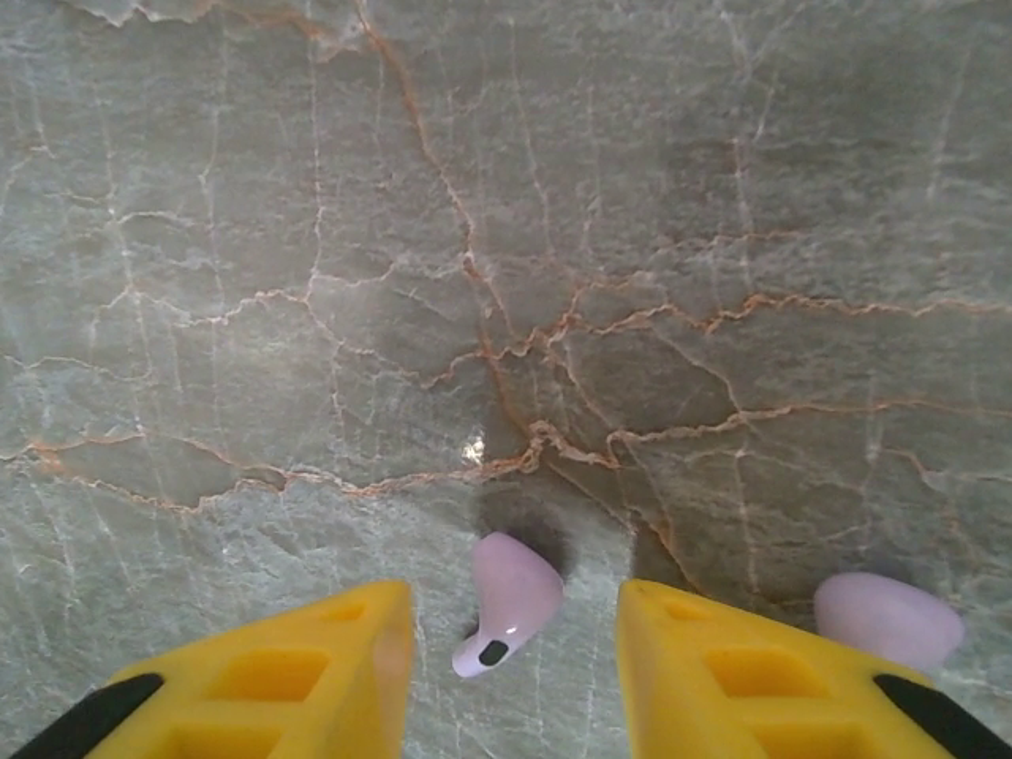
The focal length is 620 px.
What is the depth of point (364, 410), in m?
0.11
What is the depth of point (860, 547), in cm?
8.5
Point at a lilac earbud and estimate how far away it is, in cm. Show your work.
Position in the image: (517, 584)
Opposite edges: (501, 663), (523, 543)
Size in pixels = sqrt((523 - 501)^2 + (663 - 543)^2) = 122 px
True size: about 1.9 cm
Depth = focal length * true size / size in pixels = 620 * 1.9 / 122 = 9.7 cm
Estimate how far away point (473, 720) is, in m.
0.12
